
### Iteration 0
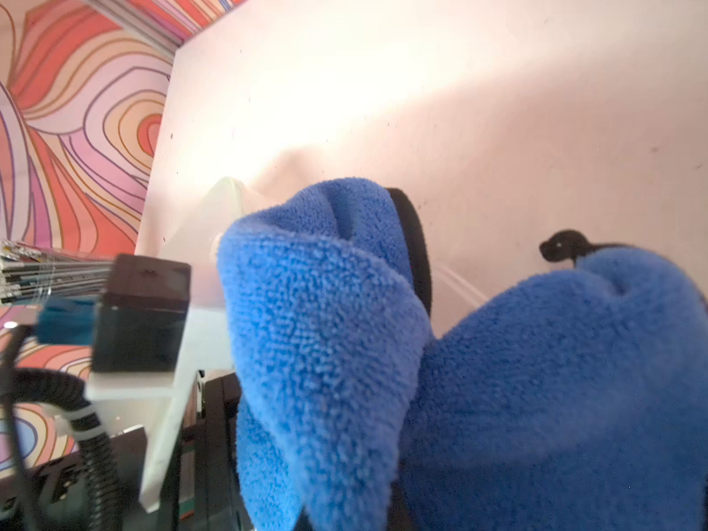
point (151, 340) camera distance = 10.1 cm
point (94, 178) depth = 58.8 cm

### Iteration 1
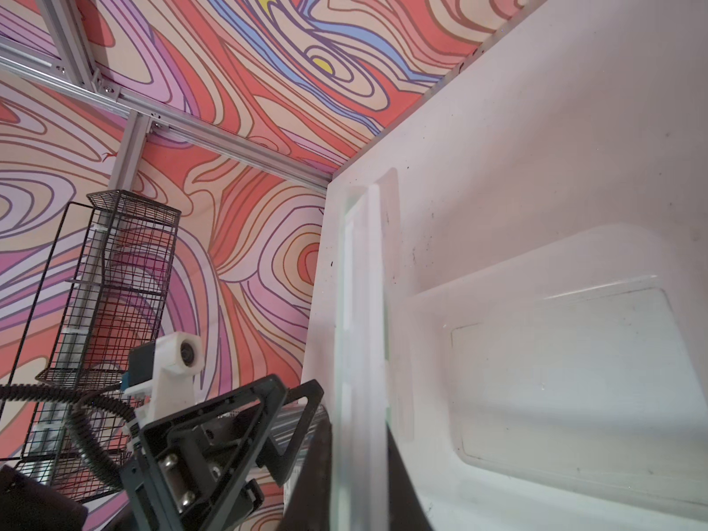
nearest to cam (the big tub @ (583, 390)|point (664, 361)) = Point (664, 361)
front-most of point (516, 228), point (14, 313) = Point (516, 228)

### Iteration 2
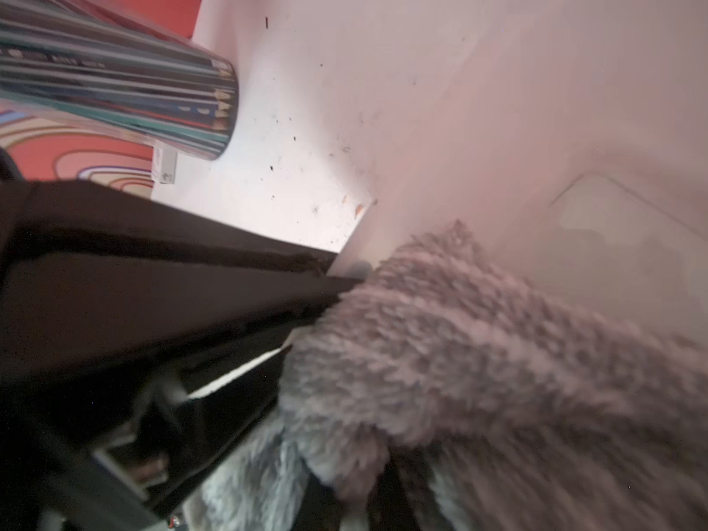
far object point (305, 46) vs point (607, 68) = Point (305, 46)
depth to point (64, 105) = 19.1 cm
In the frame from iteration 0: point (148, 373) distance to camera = 10.5 cm
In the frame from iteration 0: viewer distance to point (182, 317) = 10.1 cm
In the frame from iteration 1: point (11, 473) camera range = 17.7 cm
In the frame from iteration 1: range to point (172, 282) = 54.4 cm
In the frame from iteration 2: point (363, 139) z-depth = 16.4 cm
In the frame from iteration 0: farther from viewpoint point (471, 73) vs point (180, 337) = Point (471, 73)
